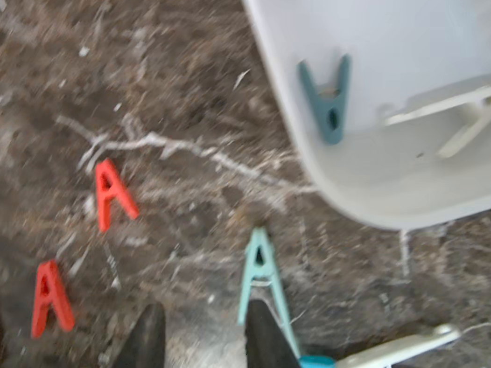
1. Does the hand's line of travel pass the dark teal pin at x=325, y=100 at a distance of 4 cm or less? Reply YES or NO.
NO
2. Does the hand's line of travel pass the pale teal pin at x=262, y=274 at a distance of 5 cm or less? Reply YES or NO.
NO
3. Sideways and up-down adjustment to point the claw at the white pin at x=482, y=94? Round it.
18 cm to the right, then 2 cm up
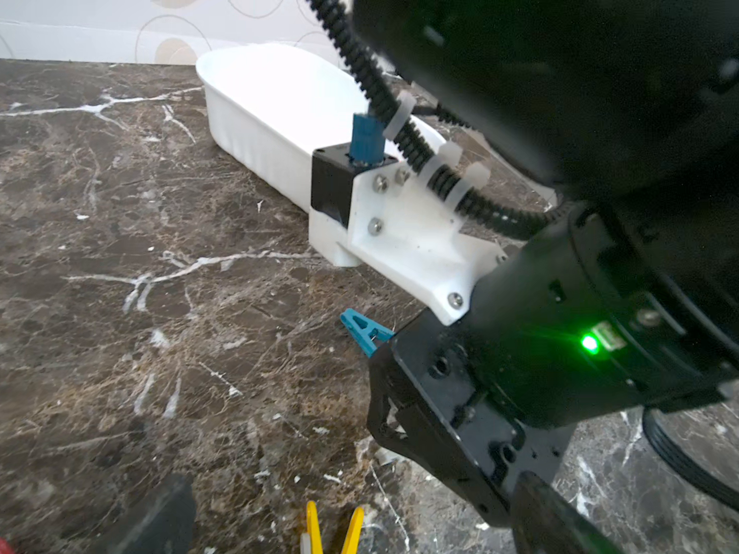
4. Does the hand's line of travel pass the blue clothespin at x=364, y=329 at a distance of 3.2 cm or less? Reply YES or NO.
NO
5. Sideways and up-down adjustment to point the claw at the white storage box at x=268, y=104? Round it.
10 cm to the left, then 10 cm up
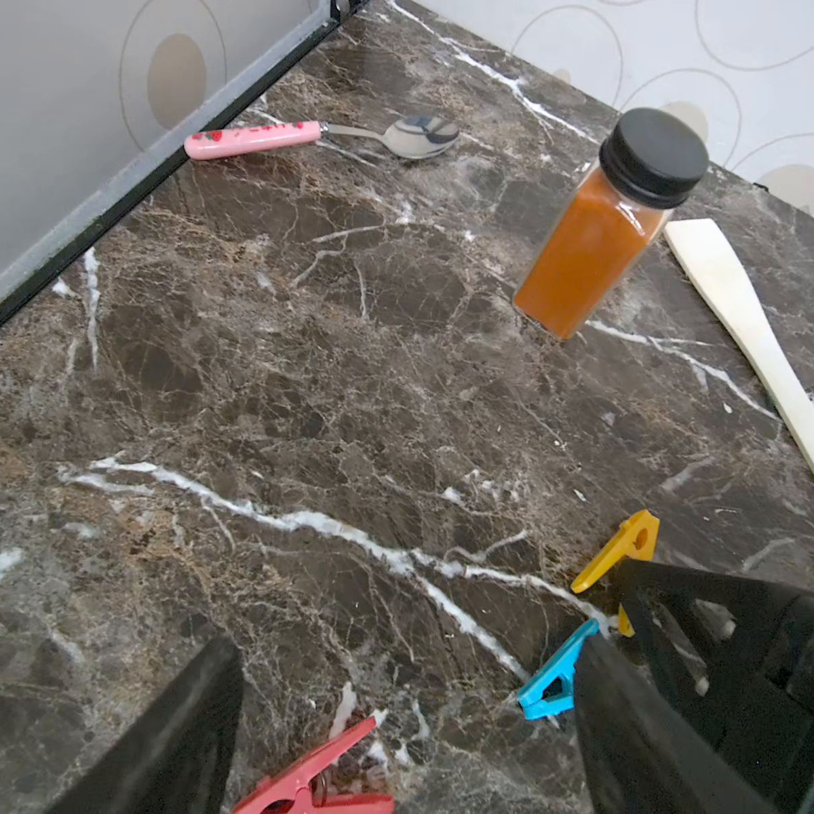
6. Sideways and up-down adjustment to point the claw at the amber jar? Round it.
9 cm to the right, then 5 cm up
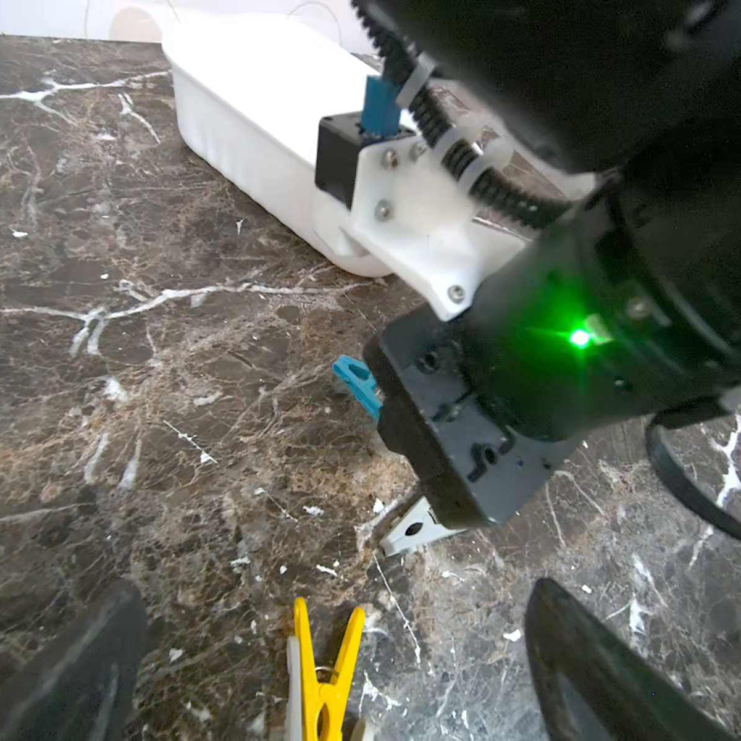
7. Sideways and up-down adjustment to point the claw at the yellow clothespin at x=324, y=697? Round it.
0 cm to the left, then 9 cm down
